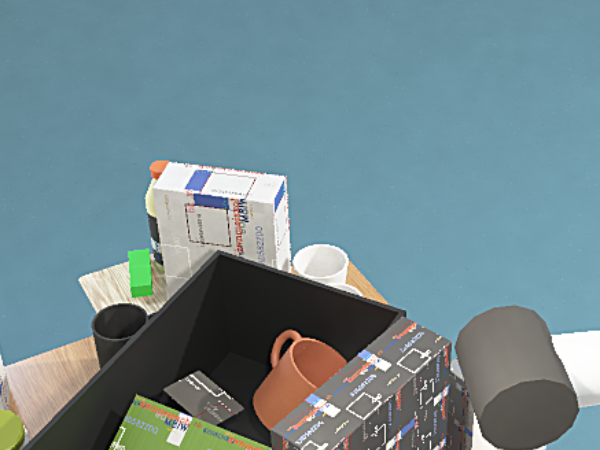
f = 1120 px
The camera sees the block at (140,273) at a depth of 1.61 m.
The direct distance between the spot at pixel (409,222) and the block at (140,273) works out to 1.46 m.
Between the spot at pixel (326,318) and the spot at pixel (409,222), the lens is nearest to the spot at pixel (326,318).
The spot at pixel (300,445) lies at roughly 0.95 m from the camera.
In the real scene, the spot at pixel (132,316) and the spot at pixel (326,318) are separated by 0.27 m, point to point.
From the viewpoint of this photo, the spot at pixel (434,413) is 1.08 m away.
